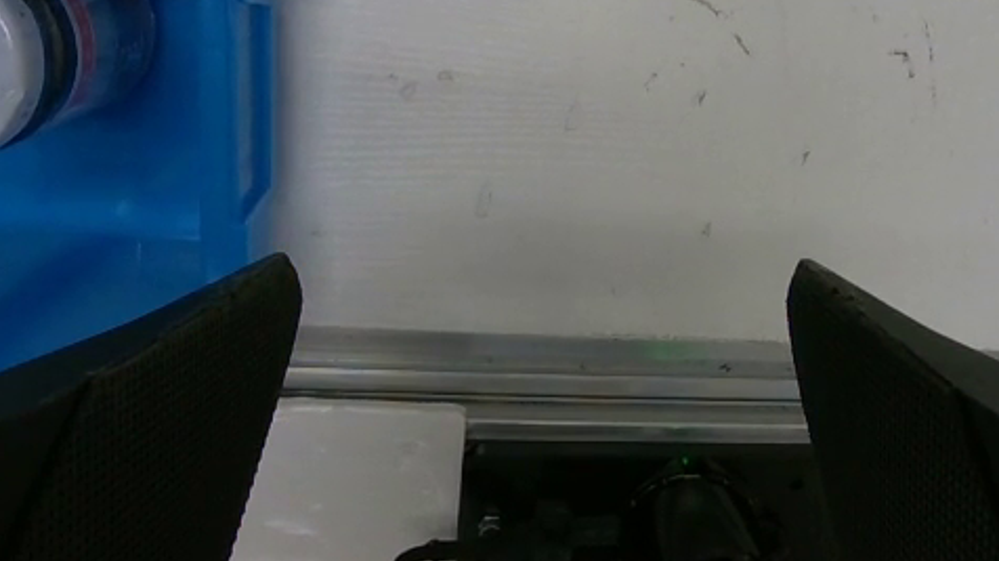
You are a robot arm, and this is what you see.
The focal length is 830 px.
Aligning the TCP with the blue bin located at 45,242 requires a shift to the left.
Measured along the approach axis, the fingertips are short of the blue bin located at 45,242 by 9 cm.
